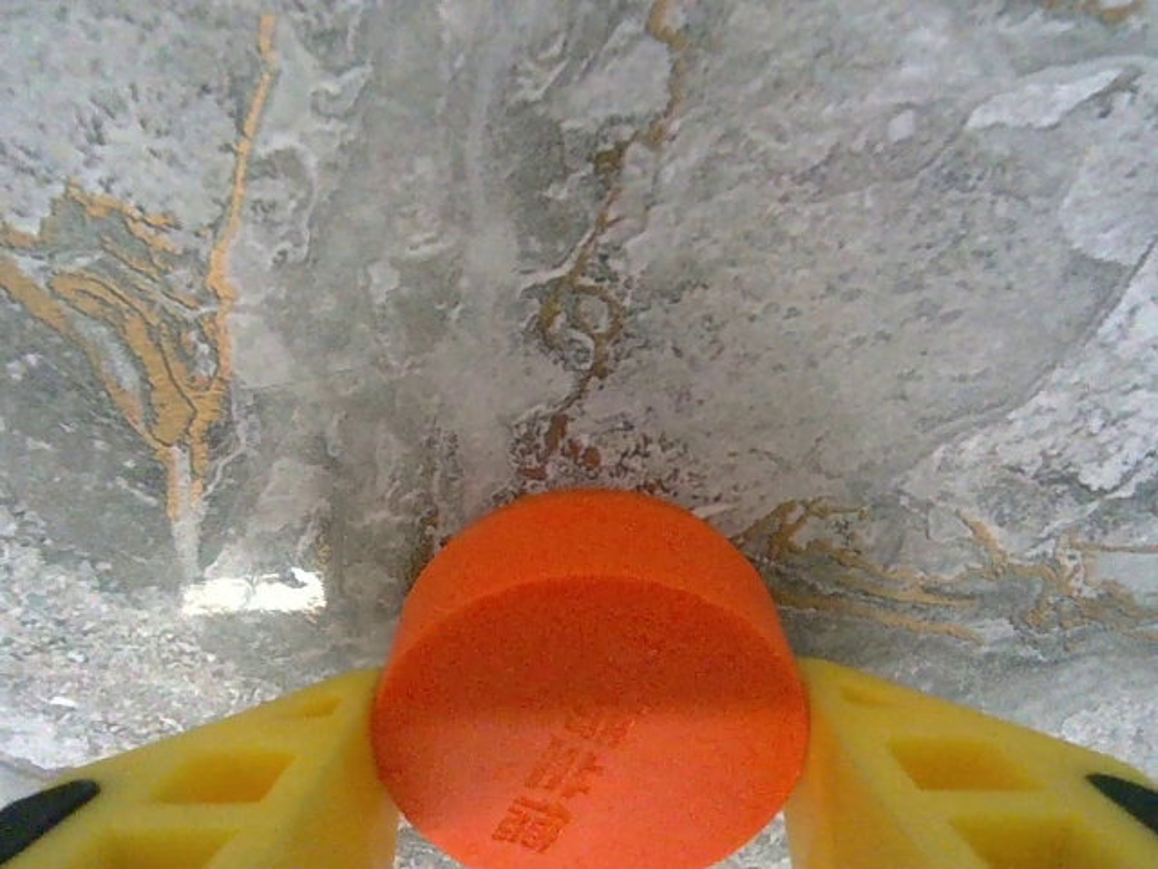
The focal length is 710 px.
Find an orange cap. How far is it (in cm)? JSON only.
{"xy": [592, 705], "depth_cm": 7.7}
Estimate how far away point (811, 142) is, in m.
0.073
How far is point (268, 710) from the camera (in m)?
0.078
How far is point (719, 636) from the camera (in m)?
0.074
